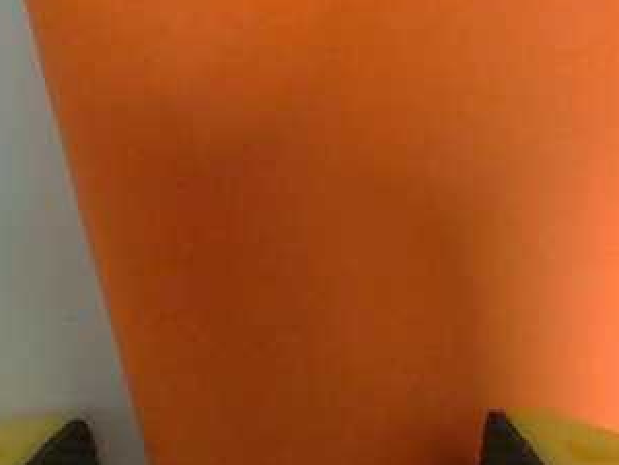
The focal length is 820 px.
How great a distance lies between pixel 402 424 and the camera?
0.10 metres

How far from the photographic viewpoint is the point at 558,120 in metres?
0.10

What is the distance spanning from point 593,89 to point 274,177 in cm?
3.9

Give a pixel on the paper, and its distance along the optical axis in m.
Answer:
(441, 103), 0.091 m

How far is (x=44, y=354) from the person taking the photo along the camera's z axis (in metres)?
0.09

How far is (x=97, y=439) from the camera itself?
9.4 cm

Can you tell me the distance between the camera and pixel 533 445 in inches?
3.24

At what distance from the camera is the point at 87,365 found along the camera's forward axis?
9.2cm

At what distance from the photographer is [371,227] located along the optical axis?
93 mm

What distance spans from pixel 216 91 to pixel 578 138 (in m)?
0.04

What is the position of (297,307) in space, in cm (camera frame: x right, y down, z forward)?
(-0.1, 0.8, 9.2)

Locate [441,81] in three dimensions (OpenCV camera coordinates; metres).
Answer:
(0.015, -0.017, 0.091)

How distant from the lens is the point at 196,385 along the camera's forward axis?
0.09 m

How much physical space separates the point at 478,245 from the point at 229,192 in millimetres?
30

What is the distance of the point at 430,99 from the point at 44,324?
49 mm
